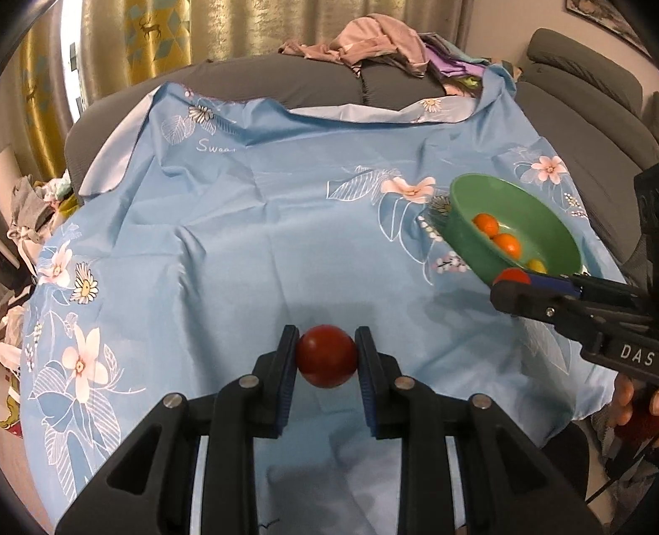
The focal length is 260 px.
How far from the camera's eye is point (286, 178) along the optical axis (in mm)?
375

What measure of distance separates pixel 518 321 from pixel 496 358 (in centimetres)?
8.7

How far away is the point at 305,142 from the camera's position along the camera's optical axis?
0.499m

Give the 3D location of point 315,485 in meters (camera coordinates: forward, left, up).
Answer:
(0.119, 0.009, -0.138)

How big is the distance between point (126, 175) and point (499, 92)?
1.002 m

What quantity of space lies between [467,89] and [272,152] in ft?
2.076

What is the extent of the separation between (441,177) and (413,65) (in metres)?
0.363

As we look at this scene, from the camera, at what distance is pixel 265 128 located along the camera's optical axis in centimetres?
47.2

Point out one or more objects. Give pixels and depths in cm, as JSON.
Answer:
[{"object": "tomato", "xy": [327, 361], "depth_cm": 9.9}]

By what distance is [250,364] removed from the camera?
0.201m

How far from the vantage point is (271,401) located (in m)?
0.071

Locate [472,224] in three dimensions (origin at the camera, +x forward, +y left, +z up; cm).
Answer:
(22.0, -13.8, 4.2)

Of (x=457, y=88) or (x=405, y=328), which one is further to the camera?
(x=457, y=88)

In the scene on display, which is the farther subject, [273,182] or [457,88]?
[457,88]

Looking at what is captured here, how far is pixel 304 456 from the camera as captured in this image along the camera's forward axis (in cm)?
13.1

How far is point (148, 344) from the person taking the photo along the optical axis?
19.5 cm

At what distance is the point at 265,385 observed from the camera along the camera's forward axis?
7.6 cm

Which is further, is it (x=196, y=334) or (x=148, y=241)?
(x=148, y=241)
